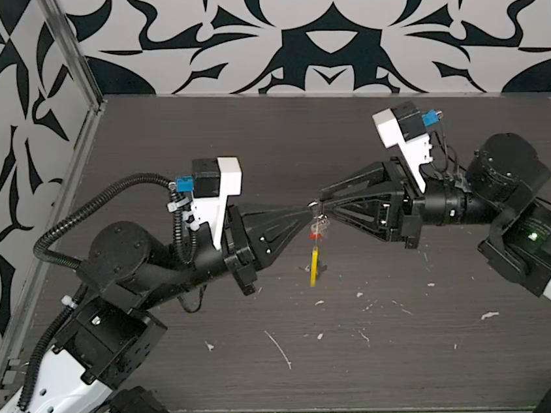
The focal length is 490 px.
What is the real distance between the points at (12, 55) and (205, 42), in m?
0.388
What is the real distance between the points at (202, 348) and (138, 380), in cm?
35.8
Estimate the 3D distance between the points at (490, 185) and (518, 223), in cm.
7.9
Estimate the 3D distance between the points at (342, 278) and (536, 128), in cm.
62.1
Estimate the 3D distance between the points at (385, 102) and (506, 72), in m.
0.303
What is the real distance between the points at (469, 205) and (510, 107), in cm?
79.4
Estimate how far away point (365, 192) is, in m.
0.523
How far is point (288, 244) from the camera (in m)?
0.552
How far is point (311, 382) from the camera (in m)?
0.822
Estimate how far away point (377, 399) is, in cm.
80.2
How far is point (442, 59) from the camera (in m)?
1.197
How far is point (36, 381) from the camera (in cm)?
46.5
